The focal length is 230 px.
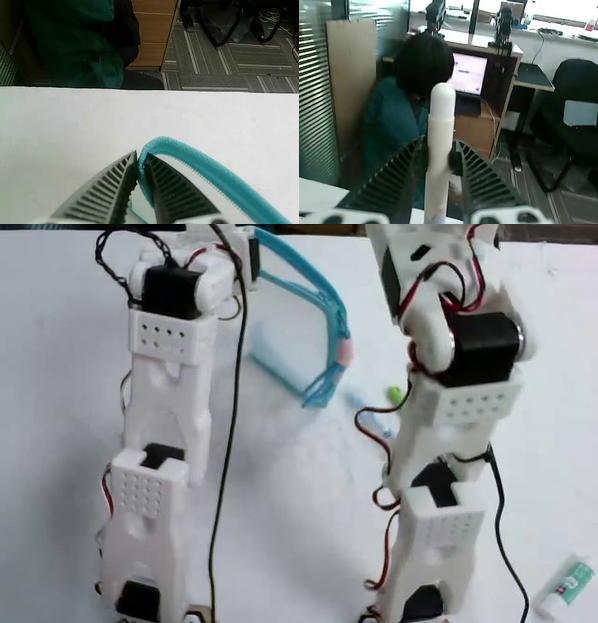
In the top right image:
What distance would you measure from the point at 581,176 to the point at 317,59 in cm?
218.5

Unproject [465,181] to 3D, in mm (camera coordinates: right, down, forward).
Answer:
(7, 29, 98)

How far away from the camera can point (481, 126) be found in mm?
1358

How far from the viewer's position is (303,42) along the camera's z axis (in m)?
0.80

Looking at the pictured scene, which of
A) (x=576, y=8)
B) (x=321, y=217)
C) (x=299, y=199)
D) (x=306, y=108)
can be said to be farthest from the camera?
(x=576, y=8)

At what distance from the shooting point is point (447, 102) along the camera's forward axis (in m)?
0.12

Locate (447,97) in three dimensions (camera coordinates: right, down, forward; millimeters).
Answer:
(0, -7, 119)

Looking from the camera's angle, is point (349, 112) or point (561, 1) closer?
point (349, 112)

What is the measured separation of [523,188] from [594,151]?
574 mm

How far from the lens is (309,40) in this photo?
81.9 cm

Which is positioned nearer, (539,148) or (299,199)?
(299,199)

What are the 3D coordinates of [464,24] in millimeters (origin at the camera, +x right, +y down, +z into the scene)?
(141, -786, 2096)

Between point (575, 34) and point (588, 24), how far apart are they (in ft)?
0.41

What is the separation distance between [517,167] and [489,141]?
31.64 inches

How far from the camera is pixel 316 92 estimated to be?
91.5 cm

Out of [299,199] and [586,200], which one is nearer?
[299,199]

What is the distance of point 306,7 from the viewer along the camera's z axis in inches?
30.71

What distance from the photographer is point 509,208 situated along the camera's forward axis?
84 millimetres

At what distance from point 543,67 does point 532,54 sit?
15.6 cm

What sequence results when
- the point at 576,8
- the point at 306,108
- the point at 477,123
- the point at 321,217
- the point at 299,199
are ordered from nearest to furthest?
1. the point at 321,217
2. the point at 299,199
3. the point at 306,108
4. the point at 477,123
5. the point at 576,8

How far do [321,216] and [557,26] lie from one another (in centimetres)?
231.5

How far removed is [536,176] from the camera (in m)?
1.97

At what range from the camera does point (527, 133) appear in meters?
2.26
